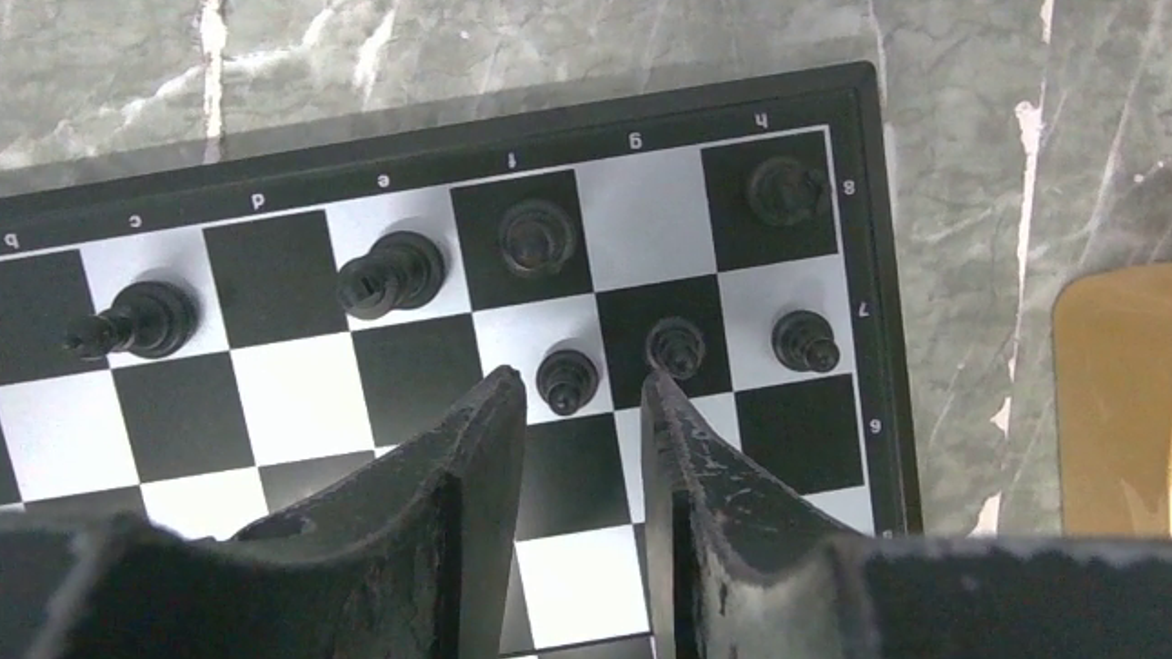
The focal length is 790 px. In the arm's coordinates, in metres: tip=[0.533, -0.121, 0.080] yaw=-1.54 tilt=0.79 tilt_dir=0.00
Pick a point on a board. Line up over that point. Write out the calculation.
Board: pixel (195, 438)
Going straight down, the gripper lands at: (584, 338)
Error right in the picture ≈ -0.102 m
Error up in the picture ≈ -0.028 m
Picture right, in the arm's axes = (cos(yaw), sin(yaw)) = (cos(-1.54), sin(-1.54)) = (0.031, -1.000)
Picture up, in the arm's axes = (-sin(yaw), cos(yaw)) = (1.000, 0.031)
Move = error right × picture right + error up × picture up = -0.102 × (0.031, -1.000) + (-0.028) × (1.000, 0.031) = (-0.031, 0.101) m
Target = tip + move = (0.533, -0.121) + (-0.031, 0.101) = (0.502, -0.020) m
Distance to move = √((-0.031)² + 0.101²) = 0.106 m
Lined up already (within 0.02 m)? 0.106 ≥ 0.02, so no
